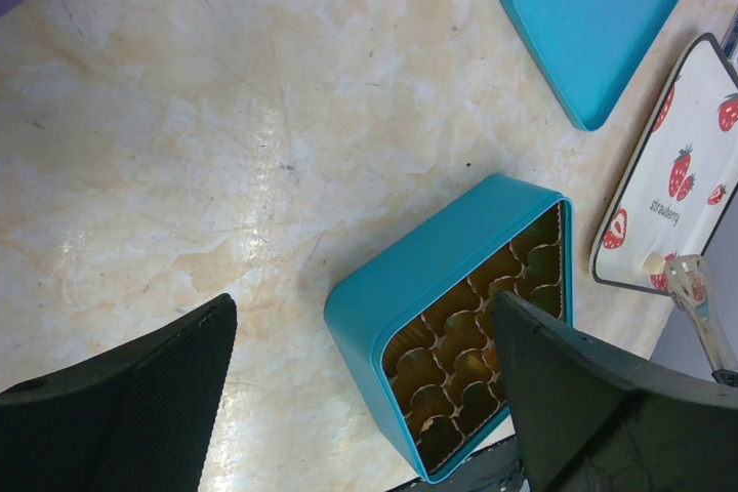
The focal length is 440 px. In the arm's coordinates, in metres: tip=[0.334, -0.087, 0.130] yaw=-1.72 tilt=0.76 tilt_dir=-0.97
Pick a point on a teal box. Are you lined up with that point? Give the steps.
Teal box: pixel (382, 299)
Where the gripper would land, going straight down: (241, 217)
Error right in the picture ≈ 0.068 m
Error up in the picture ≈ -0.055 m
Picture right, in the arm's axes = (cos(yaw), sin(yaw)) = (cos(-1.72), sin(-1.72)) = (-0.149, -0.989)
Picture up, in the arm's axes = (-sin(yaw), cos(yaw)) = (0.989, -0.149)
Move = error right · picture right + error up · picture up = 0.068 · (-0.149, -0.989) + (-0.055) · (0.989, -0.149) = (-0.065, -0.059) m
Target = tip + move = (0.334, -0.087) + (-0.065, -0.059) = (0.269, -0.146) m
Distance to move = √((-0.065)² + (-0.059)²) = 0.088 m
Lined up (within 0.02 m)? 0.088 ≥ 0.02, so no
